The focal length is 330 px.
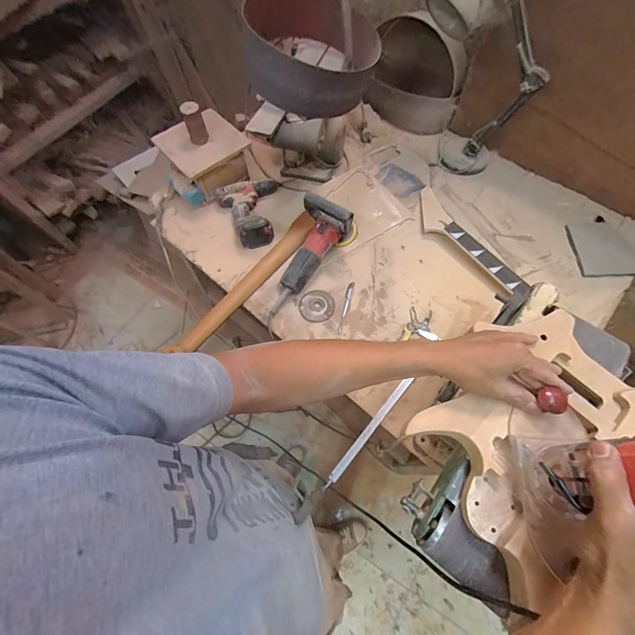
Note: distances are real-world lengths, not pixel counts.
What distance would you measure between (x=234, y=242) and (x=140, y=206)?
798 millimetres

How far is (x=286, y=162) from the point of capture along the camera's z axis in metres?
0.962

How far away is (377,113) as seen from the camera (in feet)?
3.404

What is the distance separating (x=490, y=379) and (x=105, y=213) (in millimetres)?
1900

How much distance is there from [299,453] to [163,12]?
75.15 inches

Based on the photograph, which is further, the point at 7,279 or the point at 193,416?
the point at 7,279

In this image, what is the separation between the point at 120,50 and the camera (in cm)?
138.3

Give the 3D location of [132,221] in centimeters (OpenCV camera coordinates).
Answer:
(-93.2, -48.6, 165.2)

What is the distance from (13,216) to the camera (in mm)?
1479

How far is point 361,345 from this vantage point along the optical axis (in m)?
0.388

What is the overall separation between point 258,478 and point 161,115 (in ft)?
7.132

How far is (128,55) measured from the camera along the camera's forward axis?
141.6 cm

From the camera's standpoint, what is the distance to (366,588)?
44.83 inches

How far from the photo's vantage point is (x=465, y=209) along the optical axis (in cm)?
91.9

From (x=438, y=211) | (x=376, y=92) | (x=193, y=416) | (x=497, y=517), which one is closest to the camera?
(x=193, y=416)

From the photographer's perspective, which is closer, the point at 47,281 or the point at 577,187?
the point at 577,187

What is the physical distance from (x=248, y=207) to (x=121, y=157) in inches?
47.12

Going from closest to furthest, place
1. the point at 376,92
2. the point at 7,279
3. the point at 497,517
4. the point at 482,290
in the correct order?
1. the point at 497,517
2. the point at 482,290
3. the point at 376,92
4. the point at 7,279

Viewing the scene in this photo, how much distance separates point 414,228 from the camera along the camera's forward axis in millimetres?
901

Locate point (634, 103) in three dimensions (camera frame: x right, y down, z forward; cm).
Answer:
(67.7, -45.9, 70.0)

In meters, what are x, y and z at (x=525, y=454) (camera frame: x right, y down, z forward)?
(0.245, 0.162, 0.387)

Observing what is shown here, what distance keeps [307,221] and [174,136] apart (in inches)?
17.17

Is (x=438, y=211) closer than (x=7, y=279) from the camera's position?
Yes
